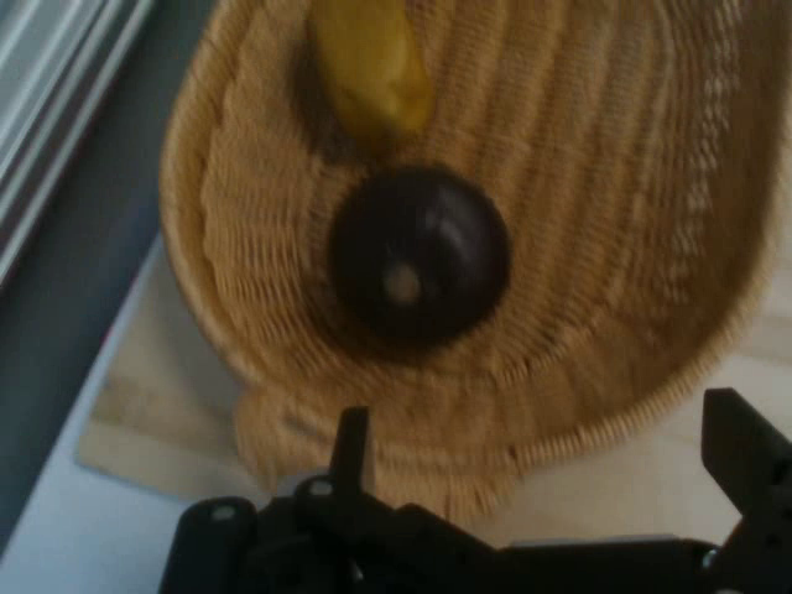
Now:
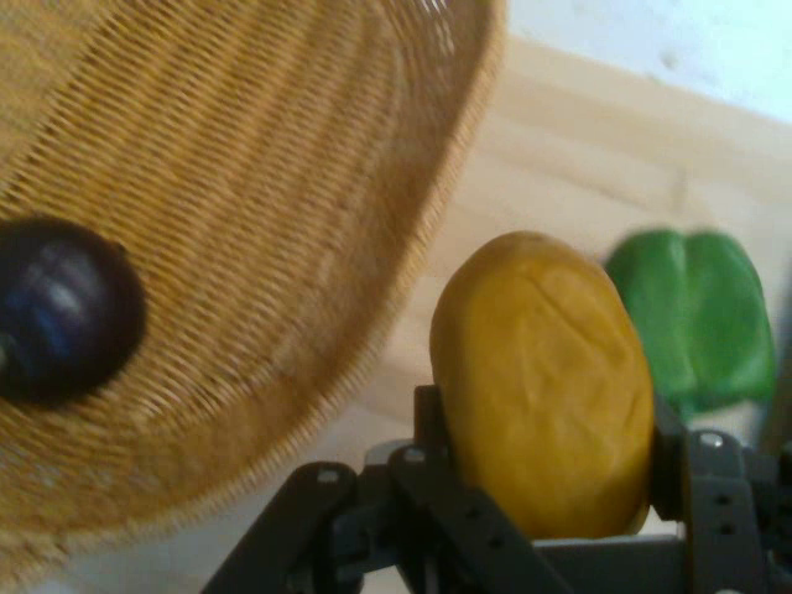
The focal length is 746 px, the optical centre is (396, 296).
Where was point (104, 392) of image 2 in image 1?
[448, 344]
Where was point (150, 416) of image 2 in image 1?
[501, 364]
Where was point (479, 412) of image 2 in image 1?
out of view
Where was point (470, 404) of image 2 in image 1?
out of view
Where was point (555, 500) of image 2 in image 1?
out of view
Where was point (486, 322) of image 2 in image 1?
out of view
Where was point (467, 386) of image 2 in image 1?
out of view
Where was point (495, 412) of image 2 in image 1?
out of view
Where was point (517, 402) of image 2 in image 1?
out of view
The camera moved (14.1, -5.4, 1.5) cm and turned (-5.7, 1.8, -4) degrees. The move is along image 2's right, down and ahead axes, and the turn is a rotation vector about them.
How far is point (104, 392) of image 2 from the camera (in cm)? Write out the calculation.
Match in image 1: (448, 344)
Lens distortion: small
Without the rotation = (448, 344) rotated by (5.7, -1.8, 4) degrees = (424, 272)
Parallax in x = 424 - 104 = 320 px
Pixels from centre = 424 - 396 = 28 px
Depth = (focal length * move right - pixels from centre * move ahead) / parallax = (746 * 14.1 - 28 * 1.5) / 320 = (10518.6 - 42) / 320 = 10476.6 / 320 = 32.7 cm
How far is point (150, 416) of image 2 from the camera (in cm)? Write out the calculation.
Match in image 1: (501, 364)
Lens distortion: small
Without the rotation = (501, 364) rotated by (5.7, -1.8, 4) degrees = (474, 296)
Parallax in x = 474 - 150 = 324 px
Pixels from centre = 474 - 396 = 78 px
Depth = (focal length * move right - pixels from centre * move ahead) / parallax = (746 * 14.1 - 78 * 1.5) / 324 = (10518.6 - 117) / 324 = 10401.6 / 324 = 32.1 cm
